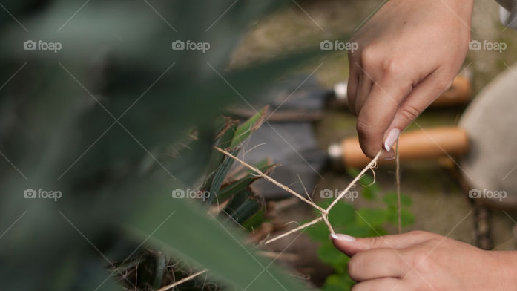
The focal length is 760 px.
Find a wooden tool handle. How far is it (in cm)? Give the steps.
Location: (412, 145)
Opposite edges: (340, 156), (466, 139)
Size in pixels = √((466 − 340)² + (156 − 139)²) = 127 px
Real size ≈ 10.8 cm
Depth = focal length × real size / size in pixels = 760 × 10.8 / 127 = 64.6 cm
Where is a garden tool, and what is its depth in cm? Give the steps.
Location: (320, 97)
Opposite edges: (229, 110), (469, 90)
Size in pixels = √((469 − 229)² + (110 − 90)²) = 241 px
Real size ≈ 20.9 cm
Depth = focal length × real size / size in pixels = 760 × 20.9 / 241 = 65.9 cm
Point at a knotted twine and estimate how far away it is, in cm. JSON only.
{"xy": [331, 204], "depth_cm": 42.3}
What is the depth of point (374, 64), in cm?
44.4
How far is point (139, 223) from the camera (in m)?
0.273
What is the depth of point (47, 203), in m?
0.272
